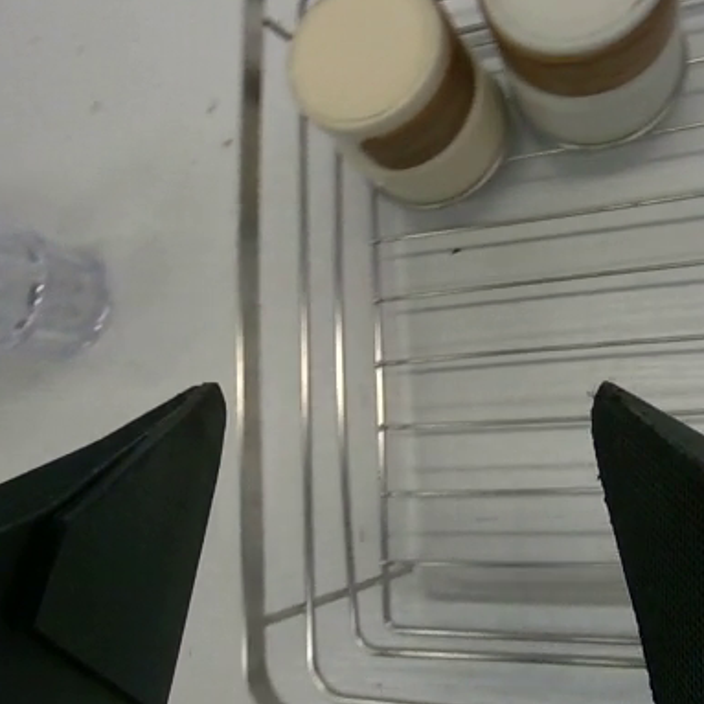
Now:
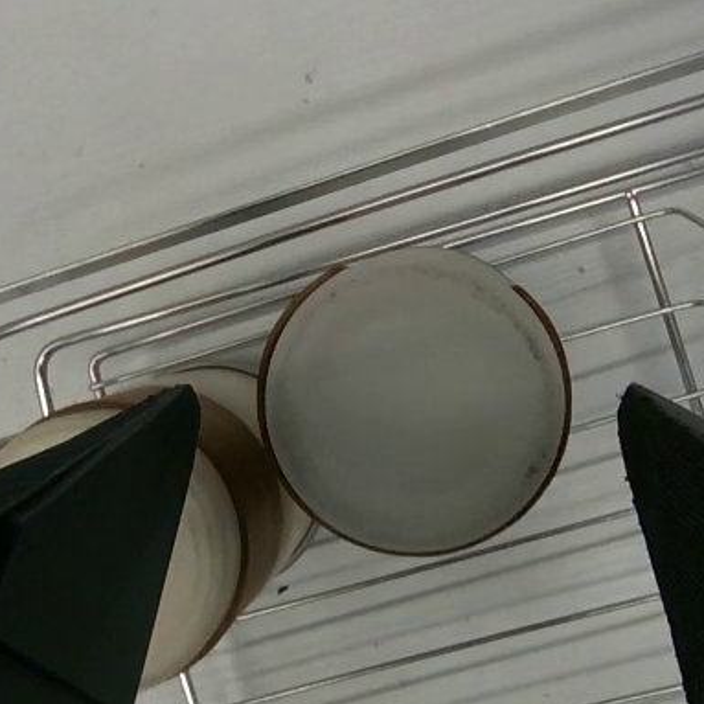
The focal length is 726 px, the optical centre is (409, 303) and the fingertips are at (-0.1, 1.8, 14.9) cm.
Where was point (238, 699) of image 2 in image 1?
[406, 355]
